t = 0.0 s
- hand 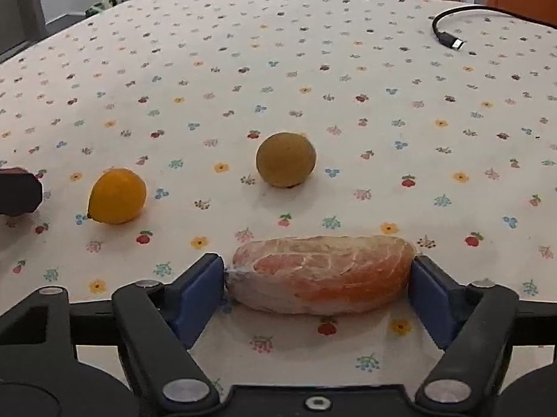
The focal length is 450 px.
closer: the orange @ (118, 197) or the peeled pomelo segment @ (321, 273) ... peeled pomelo segment
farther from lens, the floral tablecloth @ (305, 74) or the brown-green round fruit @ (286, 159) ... floral tablecloth
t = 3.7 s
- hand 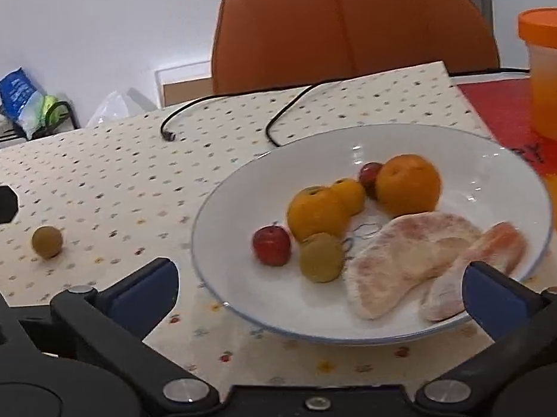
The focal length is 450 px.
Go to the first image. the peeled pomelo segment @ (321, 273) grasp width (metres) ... 0.025
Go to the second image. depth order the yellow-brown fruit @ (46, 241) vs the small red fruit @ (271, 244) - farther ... yellow-brown fruit
